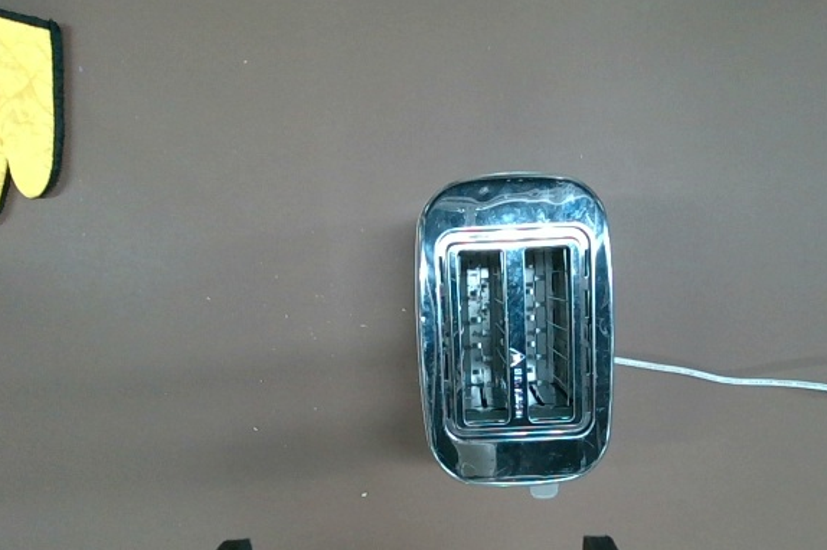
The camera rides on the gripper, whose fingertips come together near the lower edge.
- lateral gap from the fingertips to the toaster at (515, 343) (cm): right: 6.0
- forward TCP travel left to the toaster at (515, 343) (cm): 28.4
